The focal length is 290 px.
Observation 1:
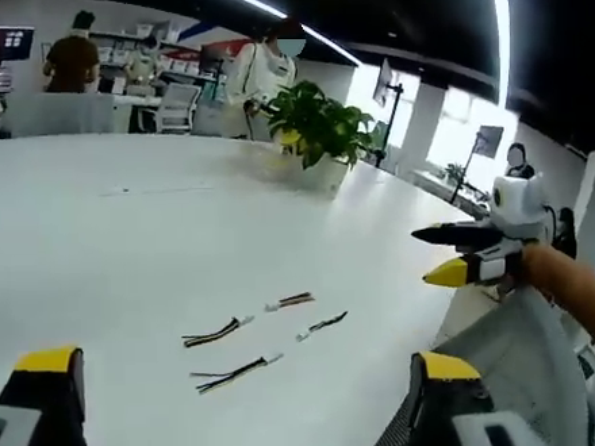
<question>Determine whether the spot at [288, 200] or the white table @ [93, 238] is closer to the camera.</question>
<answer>The white table @ [93, 238]</answer>
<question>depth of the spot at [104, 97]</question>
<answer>876 mm</answer>
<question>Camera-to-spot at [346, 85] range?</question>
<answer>5783 mm</answer>
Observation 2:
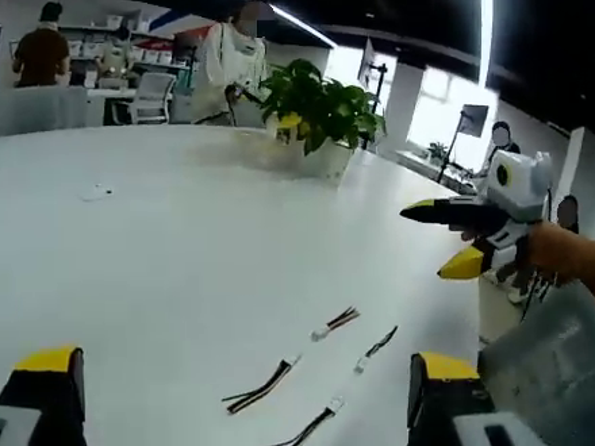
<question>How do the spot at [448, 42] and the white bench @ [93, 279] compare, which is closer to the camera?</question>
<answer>The white bench @ [93, 279]</answer>
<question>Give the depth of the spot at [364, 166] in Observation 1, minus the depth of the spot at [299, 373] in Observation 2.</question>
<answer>1644 mm</answer>
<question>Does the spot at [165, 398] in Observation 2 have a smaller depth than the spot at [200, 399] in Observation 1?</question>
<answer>Yep</answer>
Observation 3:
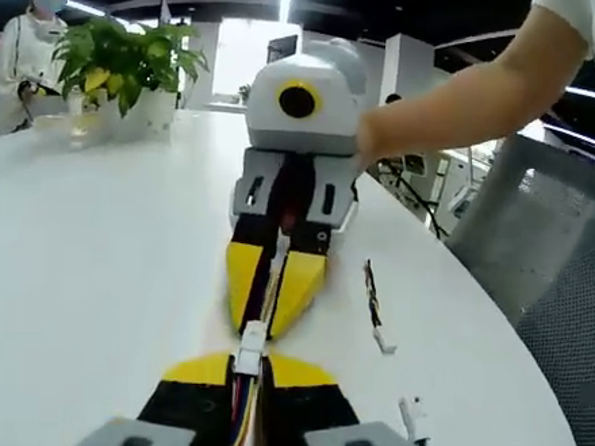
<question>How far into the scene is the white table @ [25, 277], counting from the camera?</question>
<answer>125 mm</answer>
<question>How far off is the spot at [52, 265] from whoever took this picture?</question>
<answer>145 mm</answer>
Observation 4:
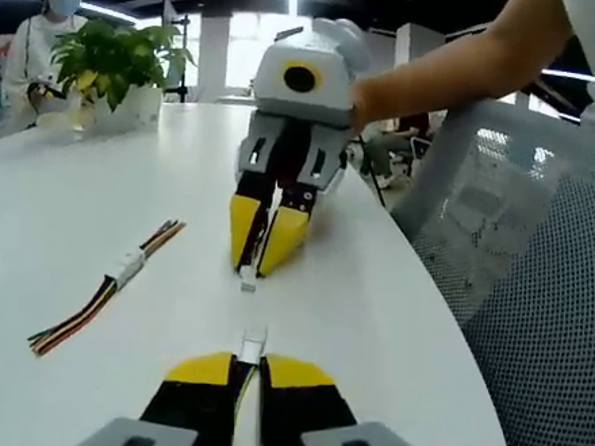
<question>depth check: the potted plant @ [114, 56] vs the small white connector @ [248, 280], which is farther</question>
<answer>The potted plant</answer>
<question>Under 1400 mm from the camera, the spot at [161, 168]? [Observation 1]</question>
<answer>Yep</answer>
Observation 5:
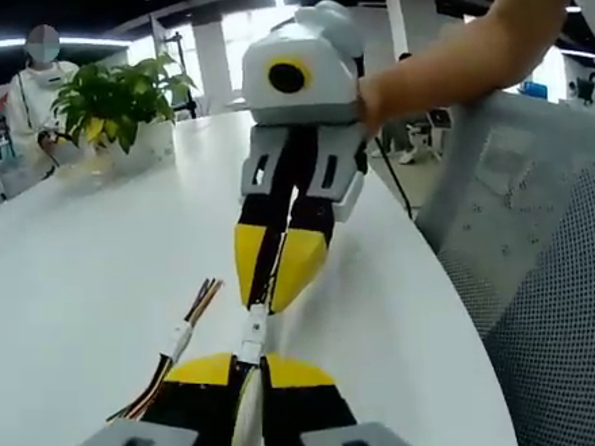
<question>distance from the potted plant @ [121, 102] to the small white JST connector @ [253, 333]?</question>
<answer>649 mm</answer>
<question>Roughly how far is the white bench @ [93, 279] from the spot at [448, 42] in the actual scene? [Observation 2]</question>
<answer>5315 mm</answer>
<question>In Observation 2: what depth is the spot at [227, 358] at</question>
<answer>216 mm</answer>
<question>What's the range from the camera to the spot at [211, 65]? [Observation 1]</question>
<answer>3991 mm</answer>
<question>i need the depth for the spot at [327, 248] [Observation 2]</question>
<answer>454 mm</answer>
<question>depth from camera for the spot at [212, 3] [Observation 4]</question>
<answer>4121 mm</answer>
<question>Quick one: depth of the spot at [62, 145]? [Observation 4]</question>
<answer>468 mm</answer>
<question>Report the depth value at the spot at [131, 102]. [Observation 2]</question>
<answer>2349 mm</answer>
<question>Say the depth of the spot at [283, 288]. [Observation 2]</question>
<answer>328 mm</answer>
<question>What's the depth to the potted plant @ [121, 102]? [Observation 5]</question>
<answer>531 mm</answer>
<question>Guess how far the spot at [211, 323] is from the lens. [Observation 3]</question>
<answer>145 mm</answer>
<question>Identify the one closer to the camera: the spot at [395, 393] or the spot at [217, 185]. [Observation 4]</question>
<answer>The spot at [395, 393]</answer>
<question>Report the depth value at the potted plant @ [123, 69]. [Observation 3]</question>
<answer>442 mm</answer>
